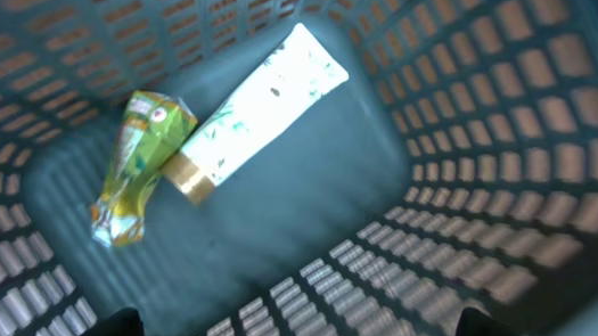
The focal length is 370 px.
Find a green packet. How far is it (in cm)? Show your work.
Pixel: (158, 119)
Opposite edges: (100, 242), (170, 97)
Span in the image = sqrt((170 - 100)^2 + (242 - 97)^2) = 161 px
Actual span ≈ 14.1 cm
Distance from the camera = focal length * actual span / span in the image = 370 * 14.1 / 161 = 32.4 cm
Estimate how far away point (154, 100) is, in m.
0.318
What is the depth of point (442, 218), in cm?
31.7
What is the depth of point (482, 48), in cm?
26.9
